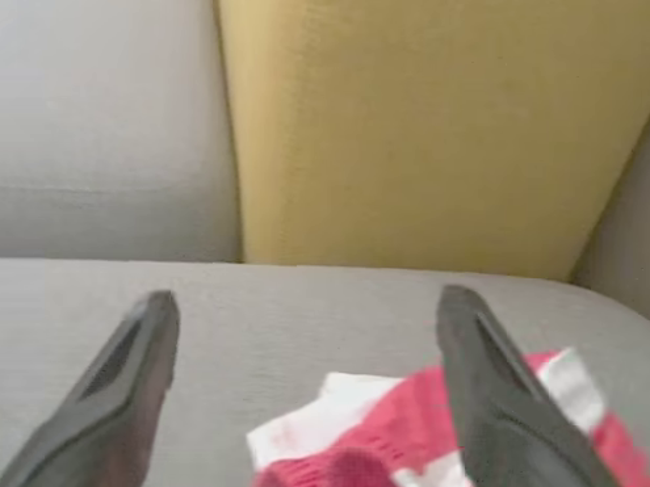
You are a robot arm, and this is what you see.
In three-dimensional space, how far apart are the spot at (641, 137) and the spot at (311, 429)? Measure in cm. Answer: 43.0 cm
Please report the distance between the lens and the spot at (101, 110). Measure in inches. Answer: 23.8 in
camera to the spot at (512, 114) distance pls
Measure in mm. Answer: 479 mm
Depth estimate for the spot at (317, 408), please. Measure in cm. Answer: 26.7 cm
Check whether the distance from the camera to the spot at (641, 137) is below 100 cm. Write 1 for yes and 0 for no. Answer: 1
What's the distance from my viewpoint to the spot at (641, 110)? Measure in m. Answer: 0.504 m
